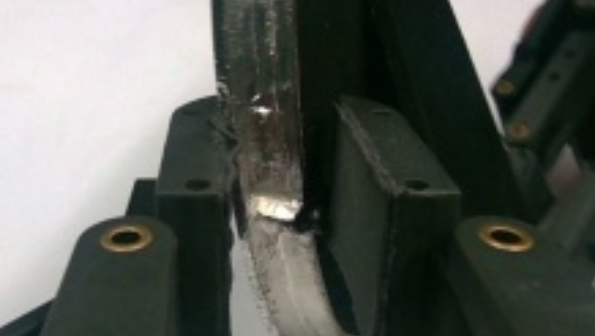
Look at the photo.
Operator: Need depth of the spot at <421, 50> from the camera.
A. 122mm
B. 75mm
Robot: A
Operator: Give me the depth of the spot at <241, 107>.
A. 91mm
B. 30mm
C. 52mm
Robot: A
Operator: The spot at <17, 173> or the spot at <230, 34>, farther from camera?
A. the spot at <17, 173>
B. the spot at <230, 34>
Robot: A
